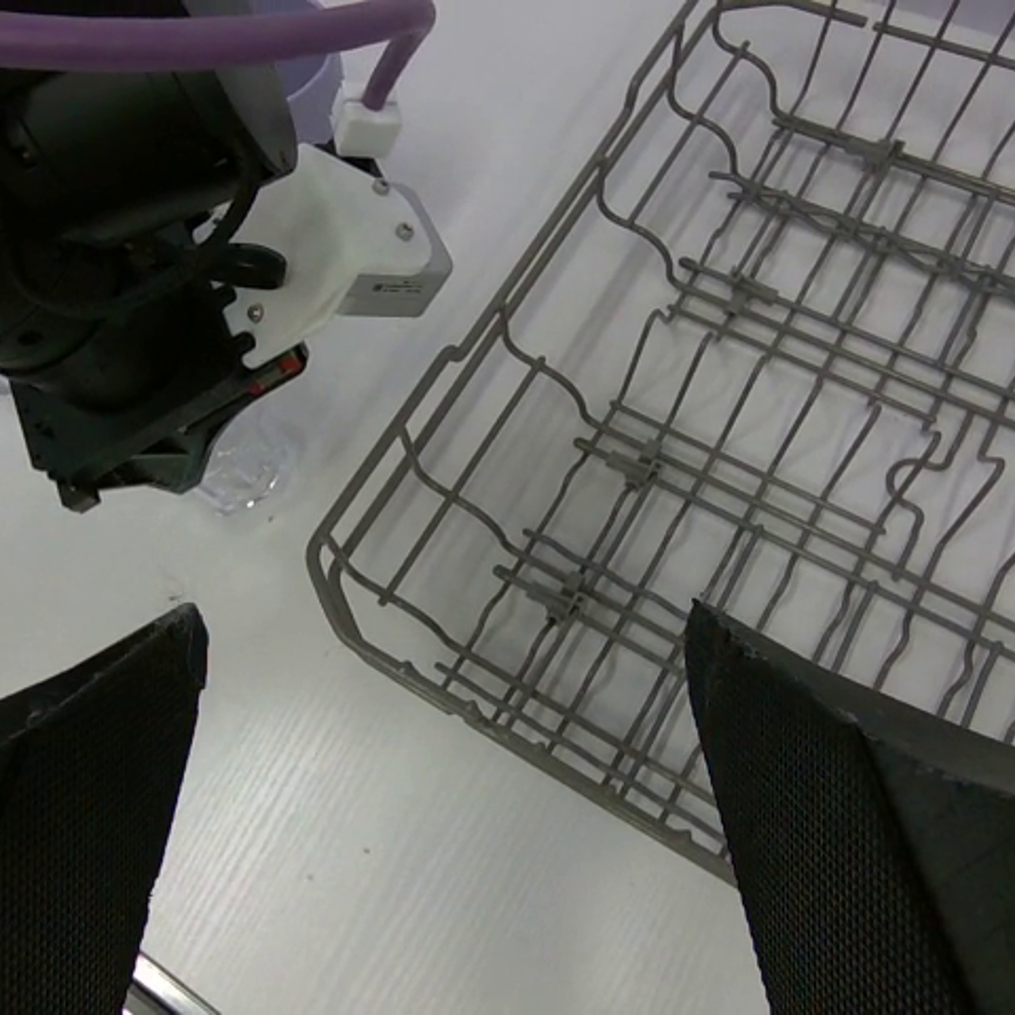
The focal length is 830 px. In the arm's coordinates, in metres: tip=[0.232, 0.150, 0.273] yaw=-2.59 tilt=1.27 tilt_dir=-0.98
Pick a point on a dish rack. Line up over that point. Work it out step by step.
Dish rack: at (796, 379)
Spot straight below the gripper: (505, 755)
Error right in the image ≈ 0.159 m
Error up in the image ≈ 0.198 m
Image right, in the arm's axes = (cos(yaw), sin(yaw)) = (cos(-2.59), sin(-2.59)) = (-0.852, -0.524)
Image up, in the arm's axes = (-sin(yaw), cos(yaw)) = (0.524, -0.852)
Move = error right × image right + error up × image up = 0.159 × (-0.852, -0.524) + 0.198 × (0.524, -0.852) = (-0.032, -0.252) m
Target = tip + move = (0.232, 0.150) + (-0.032, -0.252) = (0.200, -0.102) m
Length of the move = √((-0.032)² + (-0.252)²) = 0.254 m
Already lined up (within 0.02 m)? 0.254 ≥ 0.02, so no
